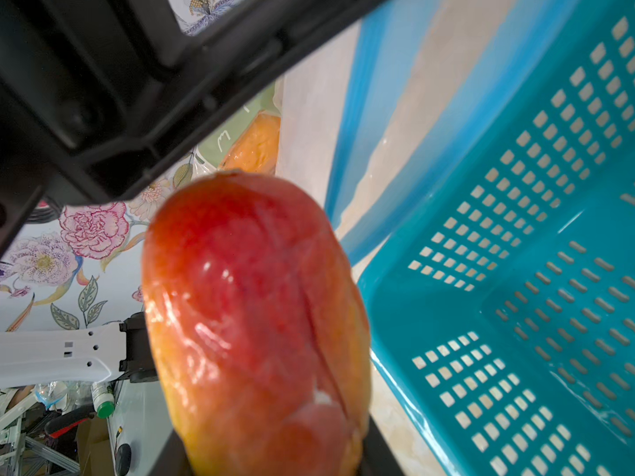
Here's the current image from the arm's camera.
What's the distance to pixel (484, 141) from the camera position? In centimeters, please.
Somewhere near 16 centimeters.
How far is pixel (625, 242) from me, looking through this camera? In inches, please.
Somewhere near 8 inches.
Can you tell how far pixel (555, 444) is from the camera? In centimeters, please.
Estimated at 19 centimeters.
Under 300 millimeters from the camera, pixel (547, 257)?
yes
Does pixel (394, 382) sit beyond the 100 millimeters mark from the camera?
yes
